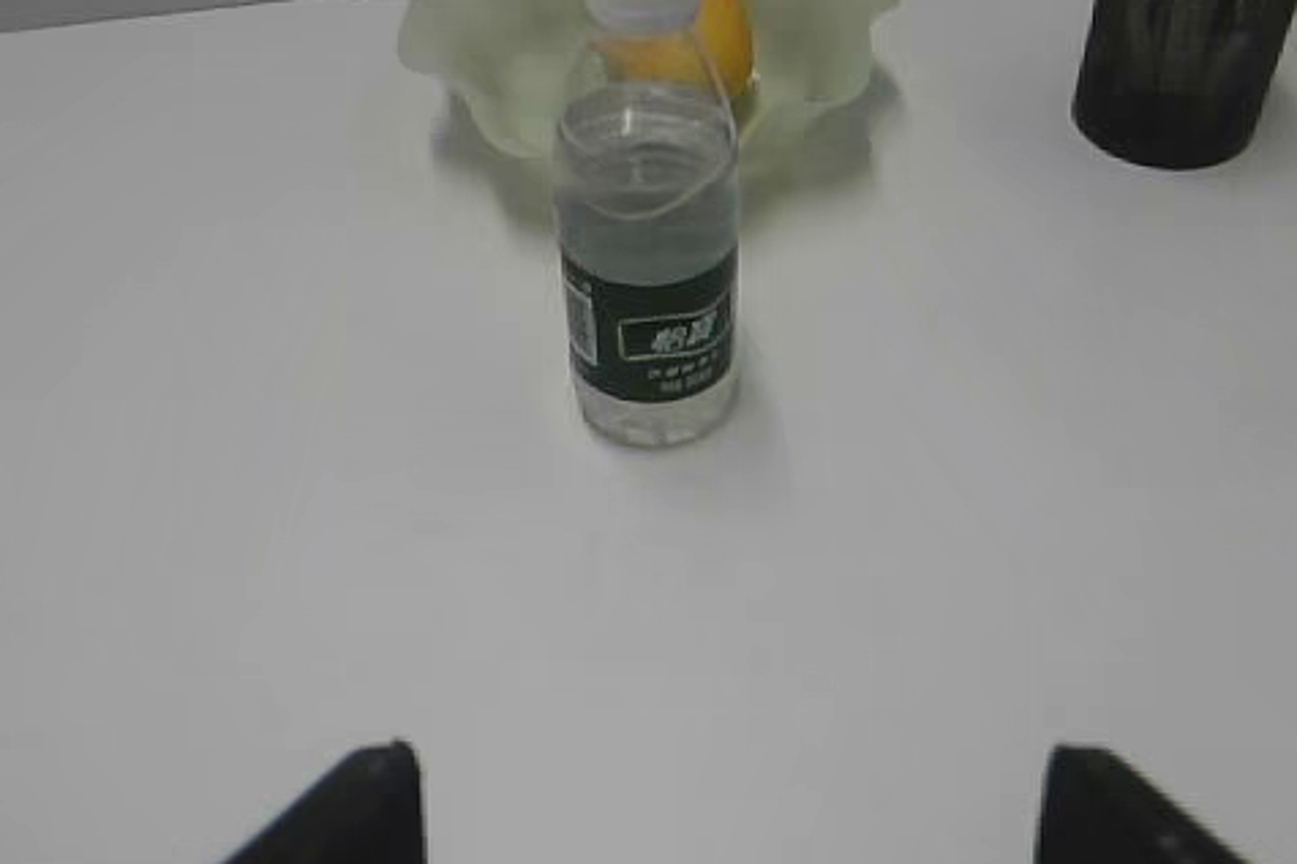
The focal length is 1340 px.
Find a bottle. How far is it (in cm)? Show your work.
Pixel: (644, 134)
Opposite edges: (557, 183), (737, 183)
Span in pixels = 737 - 557 = 180 px
Real span ~ 5.5 cm
Distance = focal length * real span / span in pixels = 1340 * 5.5 / 180 = 40.9 cm
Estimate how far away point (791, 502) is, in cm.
45.4
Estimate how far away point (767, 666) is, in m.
0.411
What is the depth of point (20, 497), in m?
0.462
